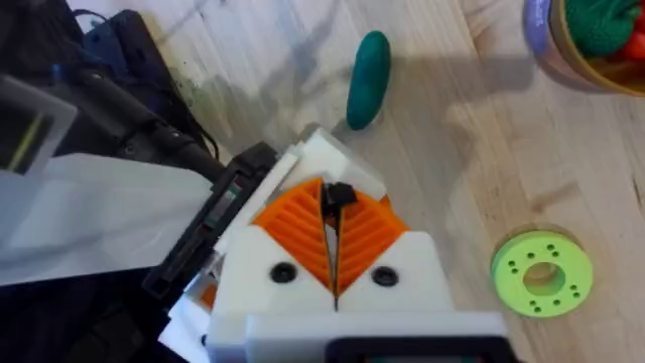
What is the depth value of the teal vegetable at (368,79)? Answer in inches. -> about 12.9 in
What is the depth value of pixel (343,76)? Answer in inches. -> about 14.2 in
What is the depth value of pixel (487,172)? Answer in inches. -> about 14.2 in
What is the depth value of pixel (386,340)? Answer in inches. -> about 3.8 in
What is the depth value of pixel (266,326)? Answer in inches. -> about 4.0 in
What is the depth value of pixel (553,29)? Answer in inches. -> about 9.9 in
